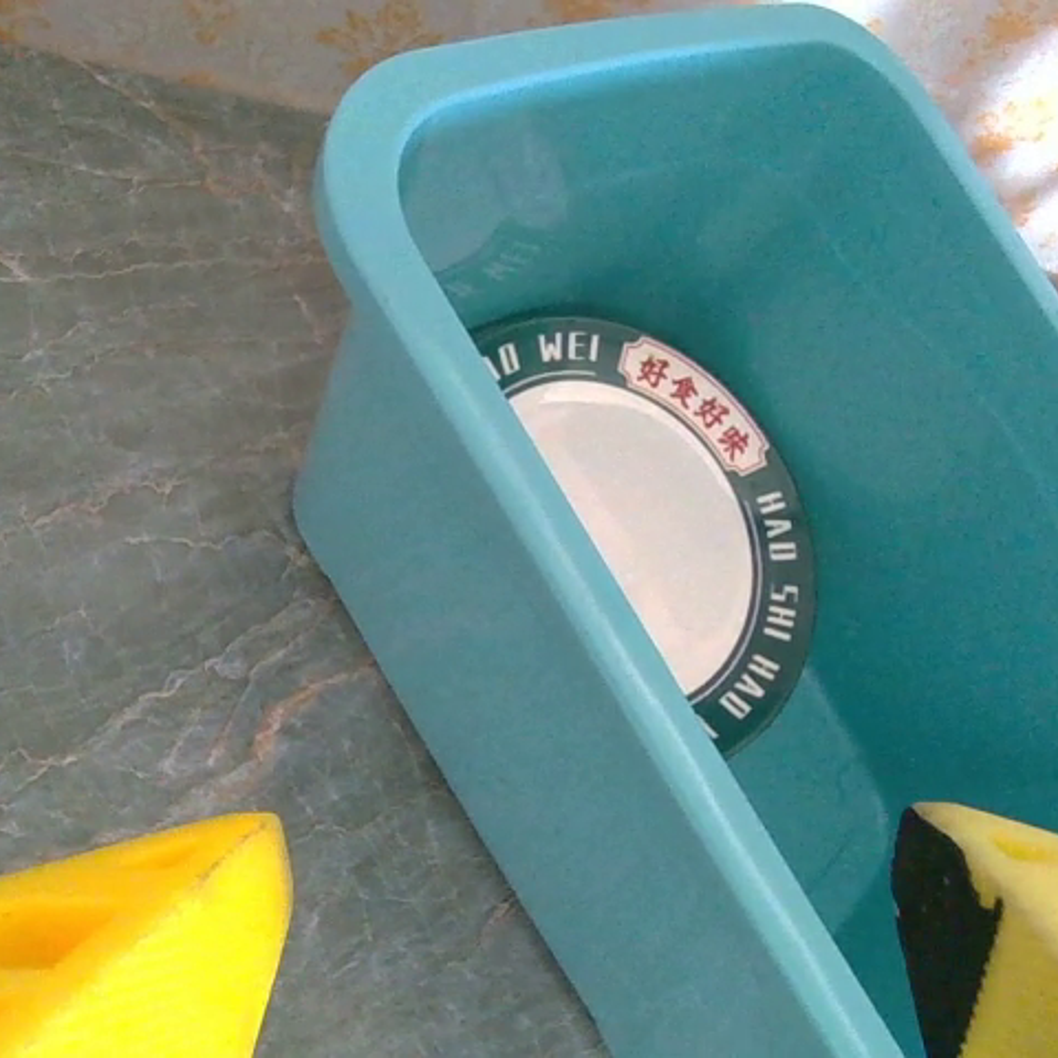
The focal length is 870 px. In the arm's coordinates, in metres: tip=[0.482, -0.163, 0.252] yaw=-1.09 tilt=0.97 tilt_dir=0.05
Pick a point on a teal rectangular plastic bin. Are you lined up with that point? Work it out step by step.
Teal rectangular plastic bin: at (1030, 510)
Where the gripper would land if lowered straight down: (233, 879)
Error right in the picture ≈ 0.234 m
Error up in the picture ≈ 0.122 m
Picture right, in the arm's axes = (cos(yaw), sin(yaw)) = (cos(-1.09), sin(-1.09)) = (0.462, -0.887)
Picture up, in the arm's axes = (-sin(yaw), cos(yaw)) = (0.887, 0.462)
Move = error right × picture right + error up × picture up = 0.234 × (0.462, -0.887) + 0.122 × (0.887, 0.462) = (0.216, -0.151) m
Target = tip + move = (0.482, -0.163) + (0.216, -0.151) = (0.698, -0.314) m
Distance to move = √(0.216² + (-0.151)²) = 0.264 m
Lined up (within 0.02 m)? 0.264 ≥ 0.02, so no
